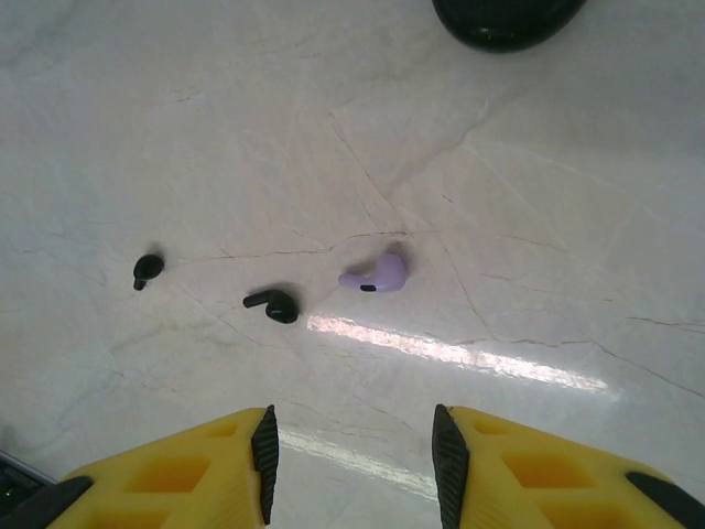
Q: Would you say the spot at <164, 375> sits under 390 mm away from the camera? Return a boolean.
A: true
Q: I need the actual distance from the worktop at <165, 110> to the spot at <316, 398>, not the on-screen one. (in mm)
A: about 167 mm
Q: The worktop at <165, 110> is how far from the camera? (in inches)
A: about 8.5 in
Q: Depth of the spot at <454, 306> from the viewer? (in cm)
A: about 18.1 cm
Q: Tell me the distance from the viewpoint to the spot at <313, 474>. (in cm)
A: about 24.8 cm
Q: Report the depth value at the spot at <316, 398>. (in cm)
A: about 23.0 cm
